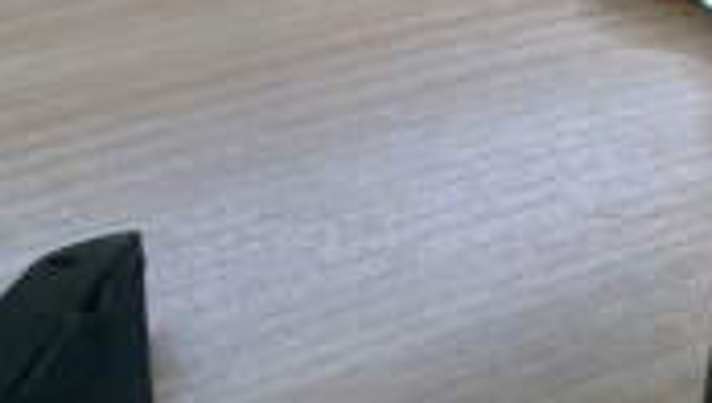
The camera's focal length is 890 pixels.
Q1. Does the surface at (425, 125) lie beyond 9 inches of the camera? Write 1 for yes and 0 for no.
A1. 0

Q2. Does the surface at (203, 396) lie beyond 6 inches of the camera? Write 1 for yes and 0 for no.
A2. 0

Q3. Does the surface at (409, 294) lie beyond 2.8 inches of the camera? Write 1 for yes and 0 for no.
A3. 1

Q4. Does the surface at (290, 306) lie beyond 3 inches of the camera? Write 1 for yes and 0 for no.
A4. 1

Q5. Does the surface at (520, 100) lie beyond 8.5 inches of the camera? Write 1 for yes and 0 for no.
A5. 0

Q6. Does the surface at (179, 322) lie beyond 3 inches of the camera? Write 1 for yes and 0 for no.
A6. 1

